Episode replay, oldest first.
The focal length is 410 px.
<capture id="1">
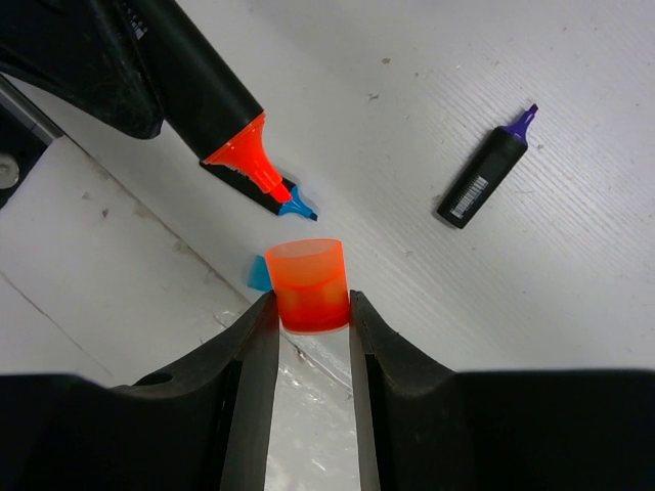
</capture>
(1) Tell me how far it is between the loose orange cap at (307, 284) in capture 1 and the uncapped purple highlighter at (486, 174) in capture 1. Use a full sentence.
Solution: The loose orange cap at (307, 284) in capture 1 and the uncapped purple highlighter at (486, 174) in capture 1 are 203 mm apart.
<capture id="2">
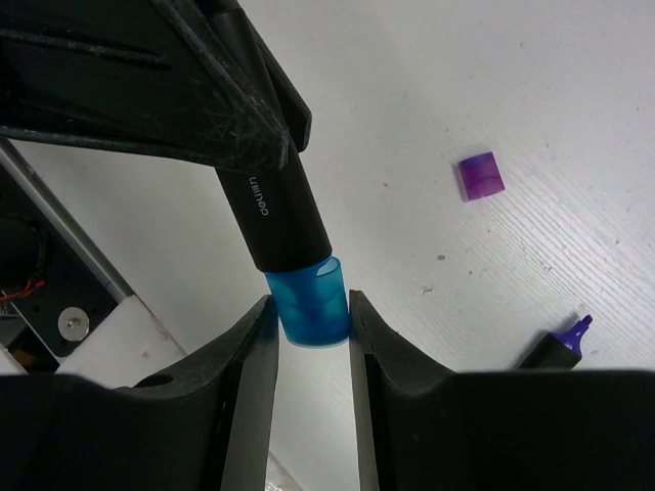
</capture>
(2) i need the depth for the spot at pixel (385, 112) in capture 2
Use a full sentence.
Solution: The estimated depth of the spot at pixel (385, 112) in capture 2 from the camera is 319 mm.
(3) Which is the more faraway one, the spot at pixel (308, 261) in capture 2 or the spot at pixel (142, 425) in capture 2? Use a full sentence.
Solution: Of the spot at pixel (308, 261) in capture 2 and the spot at pixel (142, 425) in capture 2, the camera is farther from the spot at pixel (308, 261) in capture 2.
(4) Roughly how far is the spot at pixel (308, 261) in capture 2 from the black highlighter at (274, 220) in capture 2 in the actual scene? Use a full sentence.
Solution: The real-world distance between the spot at pixel (308, 261) in capture 2 and the black highlighter at (274, 220) in capture 2 is approximately 17 mm.
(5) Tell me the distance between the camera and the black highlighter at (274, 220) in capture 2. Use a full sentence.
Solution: The depth of the black highlighter at (274, 220) in capture 2 is 119 mm.
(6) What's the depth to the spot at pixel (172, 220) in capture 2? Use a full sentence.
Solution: The camera sees the spot at pixel (172, 220) in capture 2 at a depth of 341 mm.
